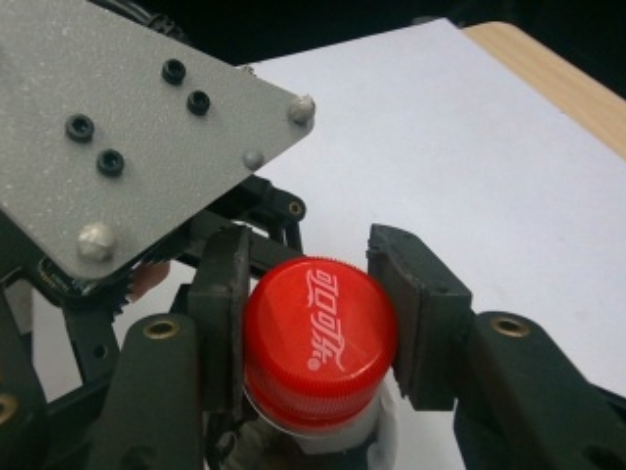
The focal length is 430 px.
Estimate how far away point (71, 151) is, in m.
0.071
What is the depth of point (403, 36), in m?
0.503
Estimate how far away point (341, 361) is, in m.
0.075
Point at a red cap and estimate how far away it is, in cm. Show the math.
Position in the image: (319, 320)
Opposite edges: (320, 259), (320, 429)
Apparent size = 429 - 259 = 170 px
Physical size ≈ 3.2 cm
Distance = focal length × physical size / apparent size = 430 × 3.2 / 170 = 8.1 cm
